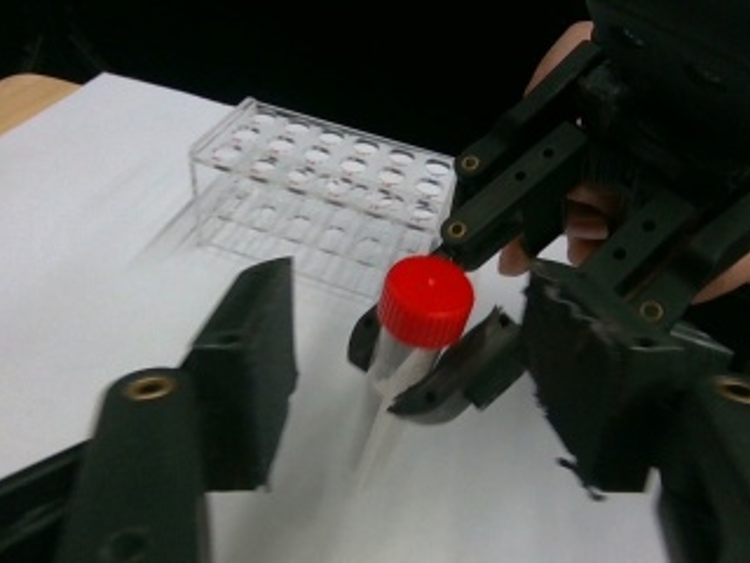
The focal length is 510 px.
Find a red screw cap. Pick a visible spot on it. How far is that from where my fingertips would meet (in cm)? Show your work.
Where the fingertips would meet: pixel (406, 316), depth ≈ 11.4 cm
Red screw cap: pixel (427, 296), depth ≈ 11.6 cm
Ahead = object depth - fingertip depth = 11.6 - 11.4 = 0.2 cm
Right of the fingertips ≈ 0.5 cm
Down from the fingertips ≈ -0.4 cm
Total distance = √(ahead² + right² + down²) = √(0.2² + 0.5² + (-0.4)²) = 0.7 cm
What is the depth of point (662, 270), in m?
0.126
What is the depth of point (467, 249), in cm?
14.8
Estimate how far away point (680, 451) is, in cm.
6.7
